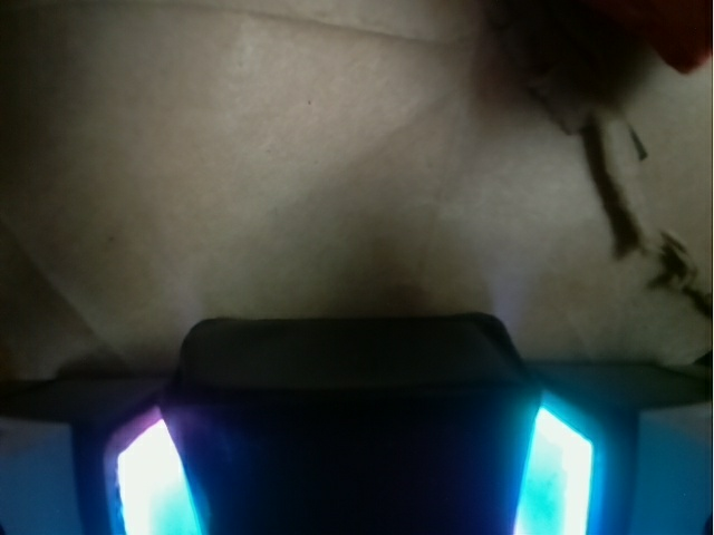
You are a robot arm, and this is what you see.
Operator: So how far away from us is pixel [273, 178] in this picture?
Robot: 0.059 m.
